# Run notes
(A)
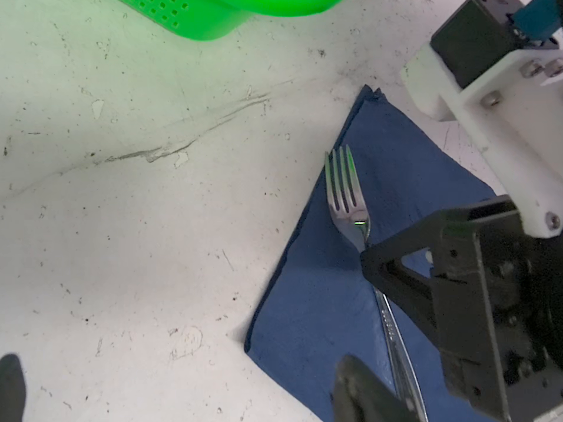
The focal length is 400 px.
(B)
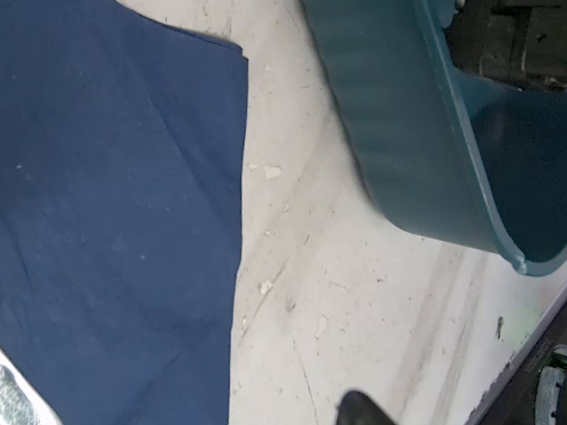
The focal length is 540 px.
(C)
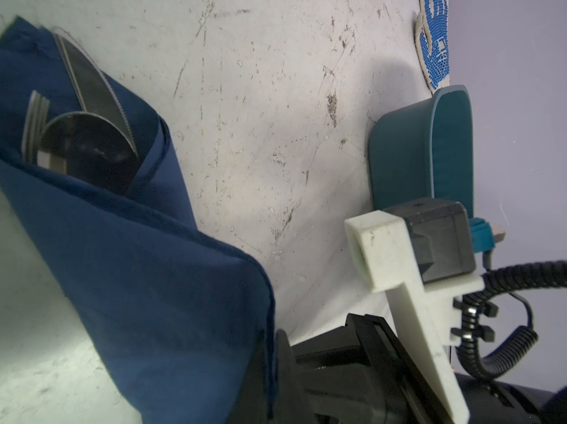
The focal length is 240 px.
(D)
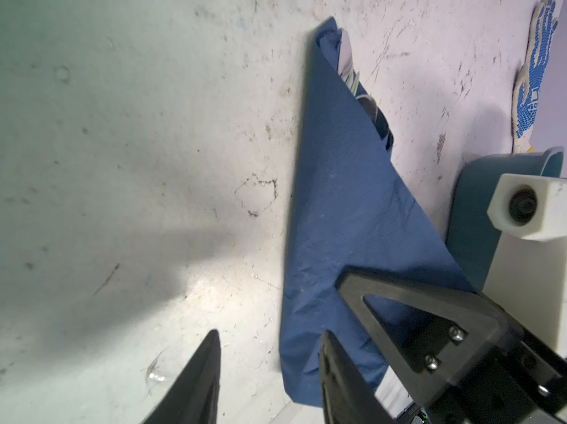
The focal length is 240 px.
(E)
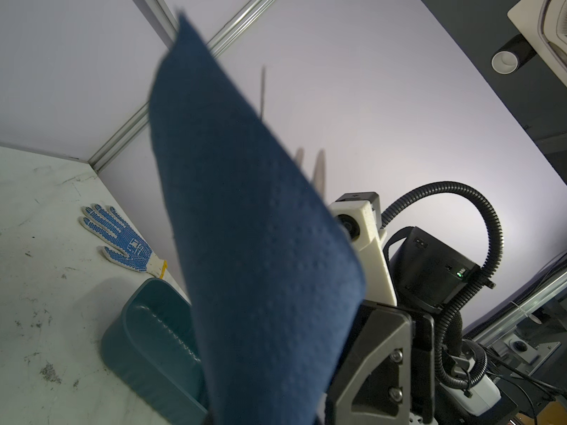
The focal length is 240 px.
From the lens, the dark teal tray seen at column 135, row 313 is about 43.0 centimetres away.
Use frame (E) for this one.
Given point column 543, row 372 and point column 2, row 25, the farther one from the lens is point column 543, row 372.
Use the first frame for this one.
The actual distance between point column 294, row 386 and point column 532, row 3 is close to 20.0 centimetres.
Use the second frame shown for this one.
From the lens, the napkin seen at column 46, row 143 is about 16.8 centimetres away.
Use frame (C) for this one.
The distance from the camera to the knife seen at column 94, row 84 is 10.1 centimetres.
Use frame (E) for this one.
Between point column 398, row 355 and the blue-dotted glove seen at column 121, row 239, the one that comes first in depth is point column 398, row 355.
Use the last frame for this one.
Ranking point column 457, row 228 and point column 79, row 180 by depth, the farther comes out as point column 457, row 228.
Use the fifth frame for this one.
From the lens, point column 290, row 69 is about 67.2 centimetres away.
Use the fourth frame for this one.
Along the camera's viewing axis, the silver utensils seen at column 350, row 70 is 14.1 centimetres out.
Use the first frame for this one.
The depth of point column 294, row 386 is 24.1 centimetres.
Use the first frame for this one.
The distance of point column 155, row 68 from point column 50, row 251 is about 11.6 centimetres.
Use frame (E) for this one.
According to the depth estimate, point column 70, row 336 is 31.6 centimetres from the camera.
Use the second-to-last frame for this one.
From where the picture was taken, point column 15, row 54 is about 6.4 centimetres away.
